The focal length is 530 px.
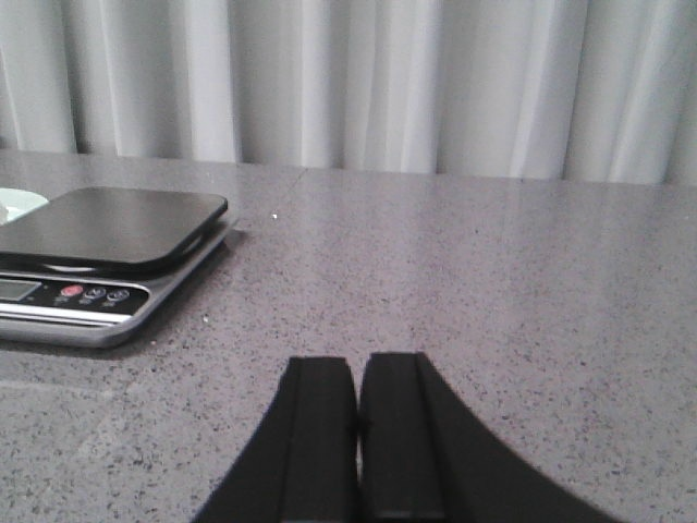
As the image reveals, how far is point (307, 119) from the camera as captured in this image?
71.9 centimetres

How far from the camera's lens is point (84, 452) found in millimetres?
246

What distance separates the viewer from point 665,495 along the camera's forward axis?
23.7 centimetres

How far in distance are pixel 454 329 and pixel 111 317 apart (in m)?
0.212

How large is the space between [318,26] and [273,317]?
1.482ft

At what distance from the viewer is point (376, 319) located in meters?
0.361

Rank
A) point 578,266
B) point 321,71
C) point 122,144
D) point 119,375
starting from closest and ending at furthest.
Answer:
point 119,375
point 578,266
point 321,71
point 122,144

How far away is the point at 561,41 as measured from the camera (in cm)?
65.2

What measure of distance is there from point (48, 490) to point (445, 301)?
26.3 cm

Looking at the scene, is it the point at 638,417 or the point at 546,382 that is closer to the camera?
the point at 638,417

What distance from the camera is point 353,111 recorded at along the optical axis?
2.387 feet

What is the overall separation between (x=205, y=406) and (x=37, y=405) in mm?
83

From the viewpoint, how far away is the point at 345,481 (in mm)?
72

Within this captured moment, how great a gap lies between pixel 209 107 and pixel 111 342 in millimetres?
486

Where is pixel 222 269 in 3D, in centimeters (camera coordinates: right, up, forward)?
(-9.6, -1.6, 42.1)

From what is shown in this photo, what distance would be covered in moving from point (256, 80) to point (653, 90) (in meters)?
0.499

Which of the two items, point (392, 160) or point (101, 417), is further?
point (392, 160)

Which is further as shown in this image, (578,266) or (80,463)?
(578,266)

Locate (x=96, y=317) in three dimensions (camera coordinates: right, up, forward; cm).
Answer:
(-14.3, -3.9, 31.0)

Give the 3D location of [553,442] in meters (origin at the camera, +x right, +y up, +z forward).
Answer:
(0.102, -0.095, 0.265)

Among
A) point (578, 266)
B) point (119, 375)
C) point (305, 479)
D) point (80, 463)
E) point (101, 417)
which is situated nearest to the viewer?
point (305, 479)

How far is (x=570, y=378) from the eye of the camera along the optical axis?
31.2cm

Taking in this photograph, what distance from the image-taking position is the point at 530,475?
6.9 cm
